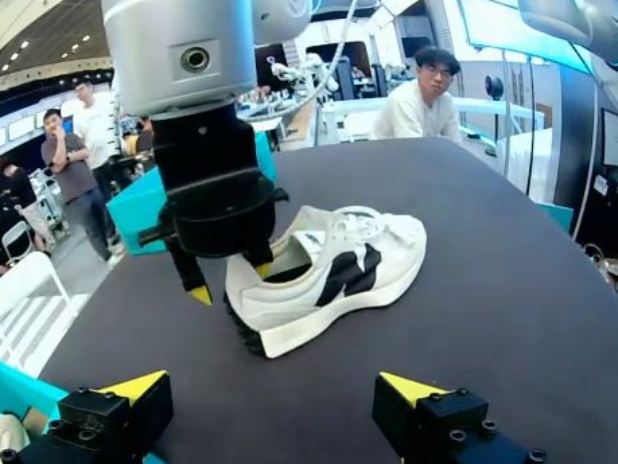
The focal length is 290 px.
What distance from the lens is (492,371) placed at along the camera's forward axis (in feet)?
0.745

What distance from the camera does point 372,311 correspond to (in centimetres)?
33.4

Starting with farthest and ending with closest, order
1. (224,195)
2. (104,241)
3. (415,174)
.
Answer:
(104,241)
(415,174)
(224,195)

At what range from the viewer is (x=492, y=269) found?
358 millimetres

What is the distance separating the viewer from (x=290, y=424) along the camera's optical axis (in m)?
0.221

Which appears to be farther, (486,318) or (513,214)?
(513,214)

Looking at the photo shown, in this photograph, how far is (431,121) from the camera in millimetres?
1250

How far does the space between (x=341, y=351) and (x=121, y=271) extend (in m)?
0.500

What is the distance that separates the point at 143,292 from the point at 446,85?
1347 millimetres

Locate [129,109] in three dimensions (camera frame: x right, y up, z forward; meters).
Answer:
(-0.104, 0.079, 0.137)

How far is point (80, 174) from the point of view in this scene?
1.822 m

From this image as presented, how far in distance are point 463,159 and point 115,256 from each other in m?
2.767

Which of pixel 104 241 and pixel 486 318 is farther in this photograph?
pixel 104 241

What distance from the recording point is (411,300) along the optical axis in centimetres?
33.8

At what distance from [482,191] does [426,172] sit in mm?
167

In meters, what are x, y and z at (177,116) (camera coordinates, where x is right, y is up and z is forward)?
(-0.077, 0.073, 0.150)

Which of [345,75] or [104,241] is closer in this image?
[104,241]

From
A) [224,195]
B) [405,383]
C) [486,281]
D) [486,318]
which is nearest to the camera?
[405,383]

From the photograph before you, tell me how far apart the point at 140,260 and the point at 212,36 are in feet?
1.796

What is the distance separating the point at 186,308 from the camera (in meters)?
0.386

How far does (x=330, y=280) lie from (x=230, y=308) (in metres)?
0.110

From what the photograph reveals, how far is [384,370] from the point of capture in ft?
0.852

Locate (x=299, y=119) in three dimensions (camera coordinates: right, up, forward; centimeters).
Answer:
(-9.4, 153.1, 364.0)
